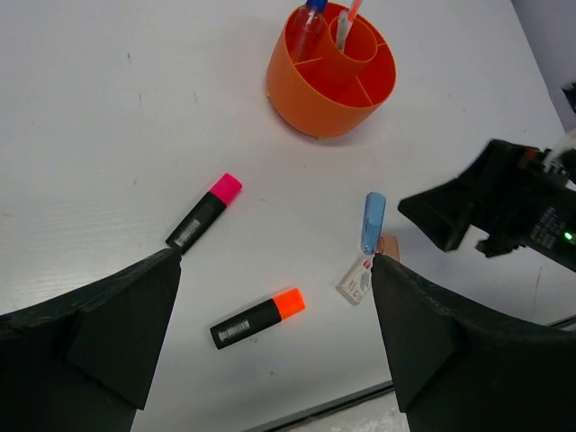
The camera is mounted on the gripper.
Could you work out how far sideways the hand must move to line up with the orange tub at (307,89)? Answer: Right 2.5 centimetres.
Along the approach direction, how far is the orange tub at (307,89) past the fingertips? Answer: 27.2 centimetres.
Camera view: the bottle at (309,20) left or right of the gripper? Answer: Right.
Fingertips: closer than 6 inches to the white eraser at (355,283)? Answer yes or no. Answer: No.
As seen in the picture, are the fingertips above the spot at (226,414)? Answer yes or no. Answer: Yes.
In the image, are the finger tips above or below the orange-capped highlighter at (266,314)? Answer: Above.
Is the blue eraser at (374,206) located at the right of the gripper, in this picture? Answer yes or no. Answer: Yes.
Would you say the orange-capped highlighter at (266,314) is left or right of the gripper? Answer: Left.
